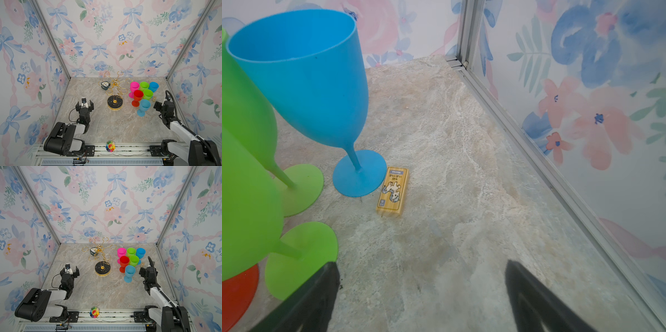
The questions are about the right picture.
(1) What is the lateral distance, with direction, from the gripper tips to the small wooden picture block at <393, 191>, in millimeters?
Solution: left: 33 mm
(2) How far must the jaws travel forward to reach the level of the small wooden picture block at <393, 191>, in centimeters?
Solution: 13.2 cm
